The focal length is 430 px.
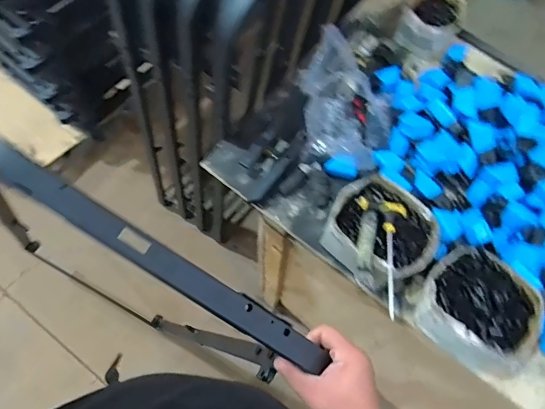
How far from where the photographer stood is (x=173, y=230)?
1686 mm

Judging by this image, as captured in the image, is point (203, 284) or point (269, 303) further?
point (269, 303)

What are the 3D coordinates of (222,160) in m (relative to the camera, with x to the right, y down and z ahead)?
(-0.096, -0.083, 0.818)

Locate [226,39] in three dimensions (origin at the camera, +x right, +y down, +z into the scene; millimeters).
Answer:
(-65, -231, 610)

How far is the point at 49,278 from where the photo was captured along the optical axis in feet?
4.920

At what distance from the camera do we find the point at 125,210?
1.612 m

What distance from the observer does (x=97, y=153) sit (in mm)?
1592

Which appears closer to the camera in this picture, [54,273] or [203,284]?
[203,284]

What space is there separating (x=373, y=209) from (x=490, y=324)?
24.3 centimetres

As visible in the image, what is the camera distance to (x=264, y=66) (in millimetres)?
1414

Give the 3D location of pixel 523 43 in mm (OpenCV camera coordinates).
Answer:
(1241, -796, 2207)

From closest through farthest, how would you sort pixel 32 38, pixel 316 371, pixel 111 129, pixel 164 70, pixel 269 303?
pixel 316 371 < pixel 164 70 < pixel 32 38 < pixel 269 303 < pixel 111 129

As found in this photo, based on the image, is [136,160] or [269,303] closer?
[269,303]

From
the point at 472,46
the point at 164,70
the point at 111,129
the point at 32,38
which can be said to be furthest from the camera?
the point at 111,129

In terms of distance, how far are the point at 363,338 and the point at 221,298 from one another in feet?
2.110

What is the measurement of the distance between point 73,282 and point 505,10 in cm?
241.5

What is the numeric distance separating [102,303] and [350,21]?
1240mm

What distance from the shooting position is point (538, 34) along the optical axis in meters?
2.173

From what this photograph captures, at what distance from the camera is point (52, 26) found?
3.888ft

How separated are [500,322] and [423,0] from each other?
68.6 cm

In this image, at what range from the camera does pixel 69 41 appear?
1.274 m

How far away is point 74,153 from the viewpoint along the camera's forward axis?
159.1 cm

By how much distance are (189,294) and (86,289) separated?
1235mm
